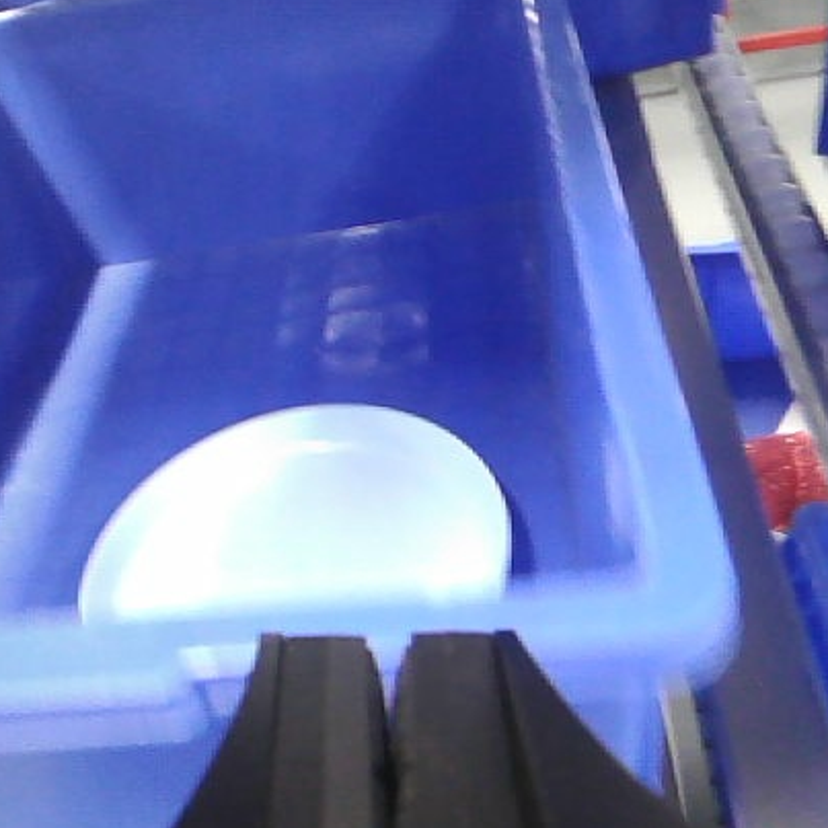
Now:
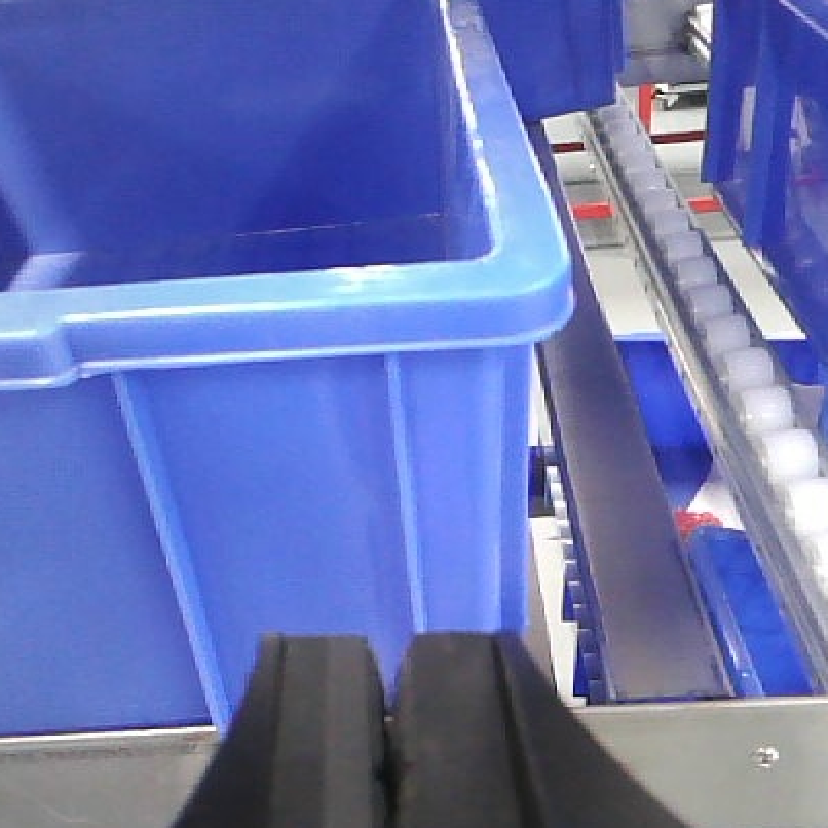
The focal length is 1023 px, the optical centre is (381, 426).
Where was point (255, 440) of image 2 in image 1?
hidden
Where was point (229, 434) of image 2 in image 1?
hidden
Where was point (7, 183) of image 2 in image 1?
[71, 198]
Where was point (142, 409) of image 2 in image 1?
hidden
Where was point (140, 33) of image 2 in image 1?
[197, 38]
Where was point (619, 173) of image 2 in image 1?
[715, 126]
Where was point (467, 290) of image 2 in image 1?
[619, 622]
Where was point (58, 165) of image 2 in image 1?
[122, 176]
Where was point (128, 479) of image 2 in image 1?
hidden
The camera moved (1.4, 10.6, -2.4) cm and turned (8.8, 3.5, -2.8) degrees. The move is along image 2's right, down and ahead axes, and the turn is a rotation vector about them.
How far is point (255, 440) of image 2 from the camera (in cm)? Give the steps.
Same point in image 1: hidden, so can't triangulate
Depth ≈ 26.3 cm
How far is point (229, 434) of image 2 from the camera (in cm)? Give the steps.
Same point in image 1: hidden, so can't triangulate
Depth ≈ 26.1 cm
